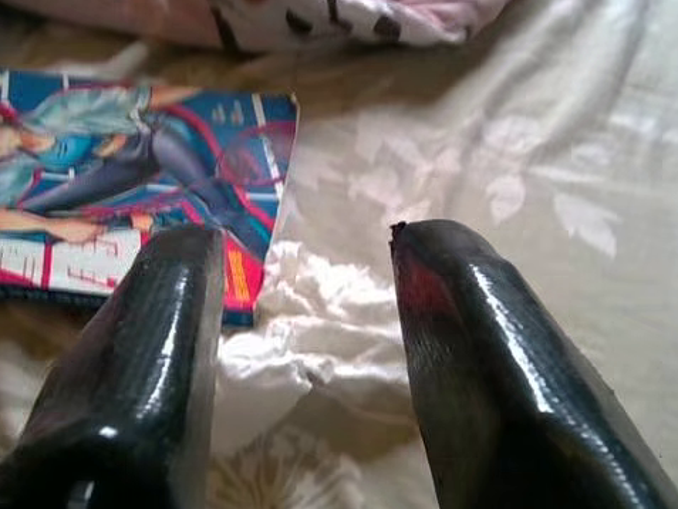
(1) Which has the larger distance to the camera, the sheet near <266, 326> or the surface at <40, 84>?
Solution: surface at <40, 84>
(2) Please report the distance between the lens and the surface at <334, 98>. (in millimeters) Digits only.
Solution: 347
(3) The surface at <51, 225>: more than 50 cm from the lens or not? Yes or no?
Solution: no
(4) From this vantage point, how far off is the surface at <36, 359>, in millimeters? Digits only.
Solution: 240
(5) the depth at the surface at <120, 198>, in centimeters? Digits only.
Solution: 27.6
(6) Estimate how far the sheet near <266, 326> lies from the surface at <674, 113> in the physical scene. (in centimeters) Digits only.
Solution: 28.4
